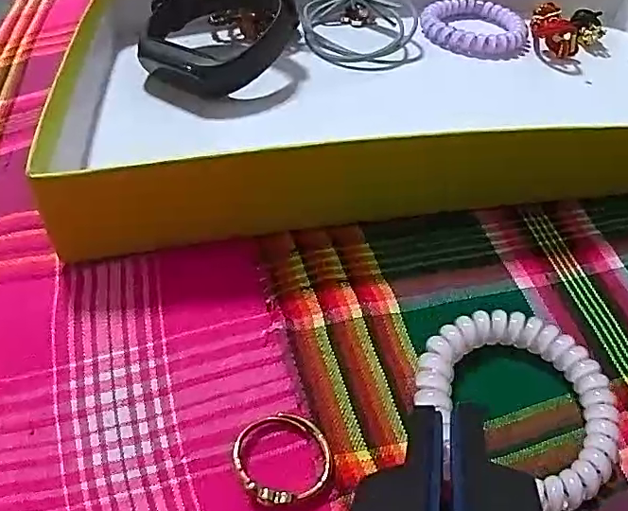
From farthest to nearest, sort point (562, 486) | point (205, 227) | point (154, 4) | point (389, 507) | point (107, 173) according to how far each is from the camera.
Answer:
point (154, 4), point (205, 227), point (107, 173), point (562, 486), point (389, 507)

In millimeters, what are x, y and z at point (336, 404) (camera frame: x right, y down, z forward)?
(5, 36, 139)

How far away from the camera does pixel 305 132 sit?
0.206 m

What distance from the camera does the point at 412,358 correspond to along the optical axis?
147mm

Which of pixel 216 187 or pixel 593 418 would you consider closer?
pixel 593 418

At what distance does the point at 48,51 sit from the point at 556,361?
26.4 centimetres

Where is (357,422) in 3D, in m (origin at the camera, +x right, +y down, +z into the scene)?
(0.009, 0.040, 0.136)

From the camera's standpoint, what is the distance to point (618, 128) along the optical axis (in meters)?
0.160

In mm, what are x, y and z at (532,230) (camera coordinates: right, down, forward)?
(69, -8, 177)

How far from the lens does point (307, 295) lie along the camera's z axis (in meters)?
0.160

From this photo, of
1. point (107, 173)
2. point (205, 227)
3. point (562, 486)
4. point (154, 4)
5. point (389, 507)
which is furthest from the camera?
point (154, 4)

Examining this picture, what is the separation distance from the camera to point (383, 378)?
143mm

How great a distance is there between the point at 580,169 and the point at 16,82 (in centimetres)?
24.3

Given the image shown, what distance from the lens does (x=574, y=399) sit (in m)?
0.137

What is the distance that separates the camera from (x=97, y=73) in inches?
8.84

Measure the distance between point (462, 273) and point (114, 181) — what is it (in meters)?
0.101

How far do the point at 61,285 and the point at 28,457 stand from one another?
54 millimetres

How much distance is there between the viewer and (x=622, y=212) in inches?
7.20

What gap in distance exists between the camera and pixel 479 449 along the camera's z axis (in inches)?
3.85

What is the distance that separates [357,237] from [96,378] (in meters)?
0.086

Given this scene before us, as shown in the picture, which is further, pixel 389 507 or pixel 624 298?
pixel 624 298

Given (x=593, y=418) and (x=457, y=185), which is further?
(x=457, y=185)

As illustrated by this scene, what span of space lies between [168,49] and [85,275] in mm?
98
